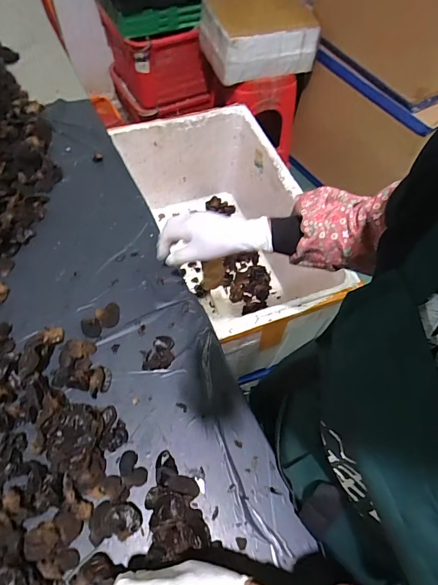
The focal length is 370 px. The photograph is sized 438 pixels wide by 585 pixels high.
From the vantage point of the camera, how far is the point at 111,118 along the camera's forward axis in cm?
185.5

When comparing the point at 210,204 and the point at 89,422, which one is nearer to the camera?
the point at 89,422

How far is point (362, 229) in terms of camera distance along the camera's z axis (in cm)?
45.4

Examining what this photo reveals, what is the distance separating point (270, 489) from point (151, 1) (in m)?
1.72

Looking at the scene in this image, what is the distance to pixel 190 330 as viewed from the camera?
0.56 m

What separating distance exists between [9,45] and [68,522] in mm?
1002

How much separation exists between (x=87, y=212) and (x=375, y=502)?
600mm

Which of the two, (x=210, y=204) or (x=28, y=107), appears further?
(x=210, y=204)

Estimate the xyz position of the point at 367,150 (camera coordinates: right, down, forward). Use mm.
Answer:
(714, -683, 1806)

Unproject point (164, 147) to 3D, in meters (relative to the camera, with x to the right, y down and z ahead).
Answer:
(-0.155, -0.407, 1.057)

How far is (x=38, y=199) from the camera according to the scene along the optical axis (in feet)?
2.10

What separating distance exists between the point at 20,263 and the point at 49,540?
394 mm

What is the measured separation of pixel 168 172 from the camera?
3.765ft

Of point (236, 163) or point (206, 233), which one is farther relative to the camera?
point (236, 163)

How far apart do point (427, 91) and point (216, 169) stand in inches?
29.16

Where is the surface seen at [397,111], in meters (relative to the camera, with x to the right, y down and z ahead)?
(0.608, -0.614, 1.281)

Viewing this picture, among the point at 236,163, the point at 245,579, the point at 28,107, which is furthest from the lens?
the point at 236,163

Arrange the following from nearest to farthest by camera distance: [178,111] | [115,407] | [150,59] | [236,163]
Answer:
[115,407] < [236,163] < [150,59] < [178,111]

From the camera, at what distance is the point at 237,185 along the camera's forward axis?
1267mm

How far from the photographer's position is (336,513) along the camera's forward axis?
1.197 ft

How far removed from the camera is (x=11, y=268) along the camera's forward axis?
1.944 feet

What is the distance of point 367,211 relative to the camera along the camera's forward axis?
17.93 inches

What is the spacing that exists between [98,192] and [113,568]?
1.852 feet
